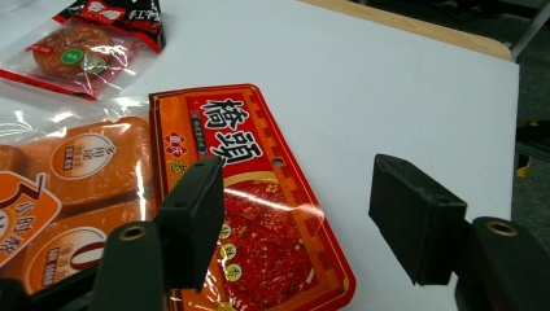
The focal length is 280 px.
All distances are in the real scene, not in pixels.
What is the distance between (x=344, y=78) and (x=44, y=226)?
240mm

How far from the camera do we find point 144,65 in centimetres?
26.1

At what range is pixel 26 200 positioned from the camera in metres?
0.153

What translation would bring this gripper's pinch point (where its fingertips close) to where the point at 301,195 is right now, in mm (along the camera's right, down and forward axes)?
(7, 17, 54)

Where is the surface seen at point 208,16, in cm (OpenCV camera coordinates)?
(-7.5, -15.8, 31.8)

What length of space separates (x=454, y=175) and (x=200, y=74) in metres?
0.220

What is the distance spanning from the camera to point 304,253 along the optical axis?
0.145 meters

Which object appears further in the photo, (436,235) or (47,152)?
(47,152)

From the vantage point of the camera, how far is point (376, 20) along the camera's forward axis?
0.341 meters

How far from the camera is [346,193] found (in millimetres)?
186

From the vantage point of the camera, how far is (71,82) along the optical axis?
8.89 inches

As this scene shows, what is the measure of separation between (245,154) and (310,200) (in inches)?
2.15

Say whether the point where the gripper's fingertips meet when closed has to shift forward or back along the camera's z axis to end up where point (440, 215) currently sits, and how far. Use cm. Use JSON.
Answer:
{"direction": "back", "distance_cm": 4.6}

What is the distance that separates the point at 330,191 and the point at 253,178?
0.052 meters

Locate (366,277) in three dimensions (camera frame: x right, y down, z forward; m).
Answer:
(0.051, 0.068, 0.155)

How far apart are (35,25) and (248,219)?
326 mm

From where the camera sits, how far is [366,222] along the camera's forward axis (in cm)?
17.5

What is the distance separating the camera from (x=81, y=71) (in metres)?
0.229

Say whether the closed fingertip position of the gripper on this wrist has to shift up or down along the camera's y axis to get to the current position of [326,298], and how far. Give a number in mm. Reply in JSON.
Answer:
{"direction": "down", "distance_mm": 59}

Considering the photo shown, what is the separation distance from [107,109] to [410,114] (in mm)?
243

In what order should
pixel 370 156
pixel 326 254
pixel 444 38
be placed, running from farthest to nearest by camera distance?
pixel 444 38, pixel 370 156, pixel 326 254

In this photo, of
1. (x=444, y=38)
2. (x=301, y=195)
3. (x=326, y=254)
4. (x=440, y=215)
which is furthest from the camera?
(x=444, y=38)

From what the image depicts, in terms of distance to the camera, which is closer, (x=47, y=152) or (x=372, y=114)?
(x=47, y=152)

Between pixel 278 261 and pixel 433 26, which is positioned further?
pixel 433 26

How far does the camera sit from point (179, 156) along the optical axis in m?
0.180

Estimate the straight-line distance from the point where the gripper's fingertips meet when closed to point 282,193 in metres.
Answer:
0.058

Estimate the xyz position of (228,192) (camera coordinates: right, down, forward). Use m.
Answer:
(-0.027, 0.022, 0.170)
